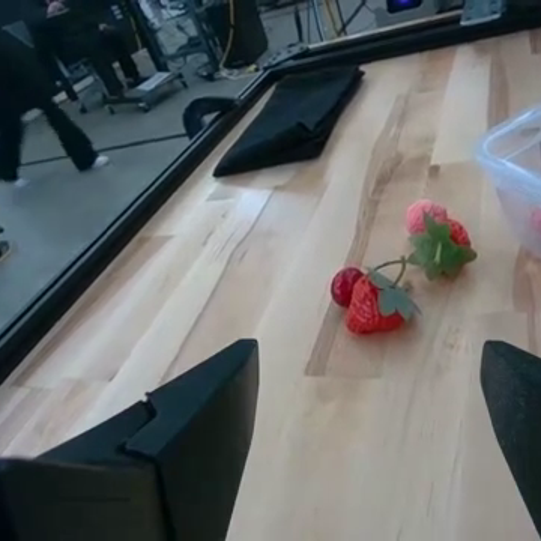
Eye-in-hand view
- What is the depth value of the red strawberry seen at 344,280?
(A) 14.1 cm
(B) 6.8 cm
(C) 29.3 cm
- (C)
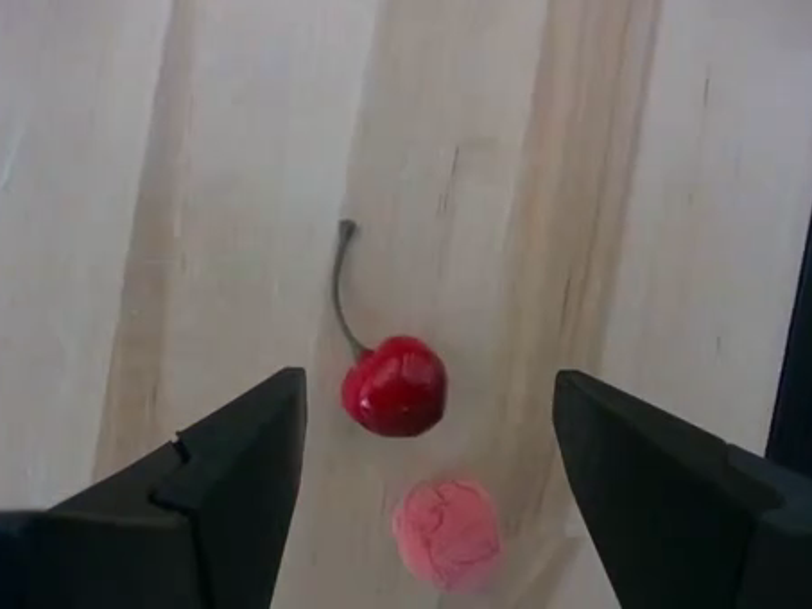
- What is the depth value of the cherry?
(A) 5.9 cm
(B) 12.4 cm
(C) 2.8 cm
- (B)
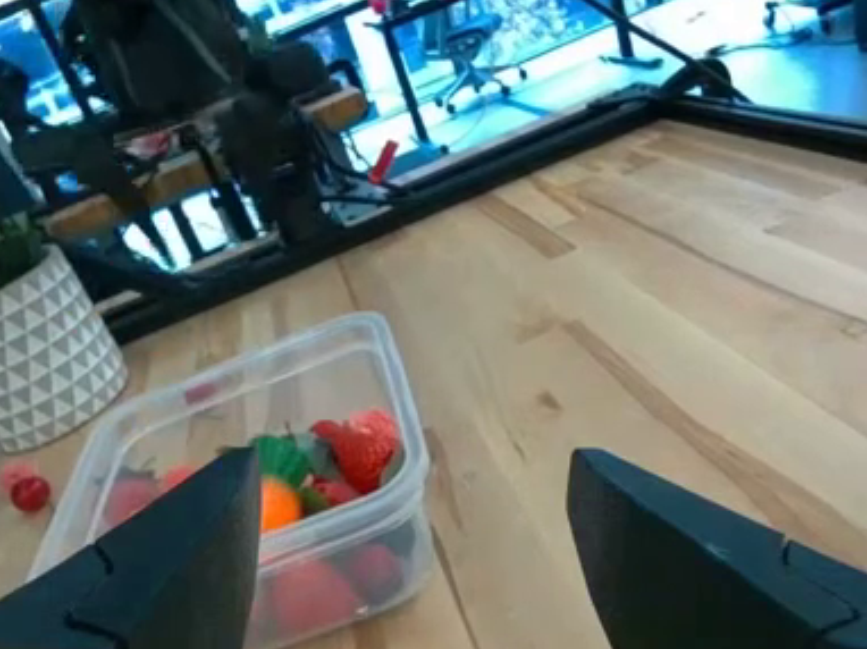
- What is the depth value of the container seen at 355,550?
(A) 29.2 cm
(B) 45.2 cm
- (A)
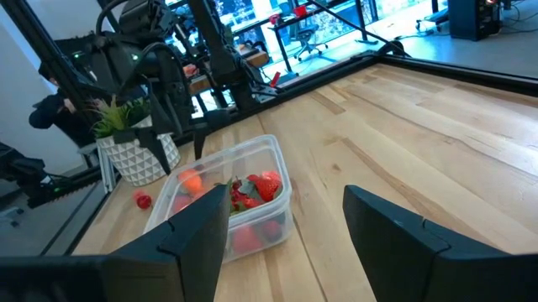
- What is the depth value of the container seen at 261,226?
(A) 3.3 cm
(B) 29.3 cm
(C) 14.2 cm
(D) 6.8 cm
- (B)
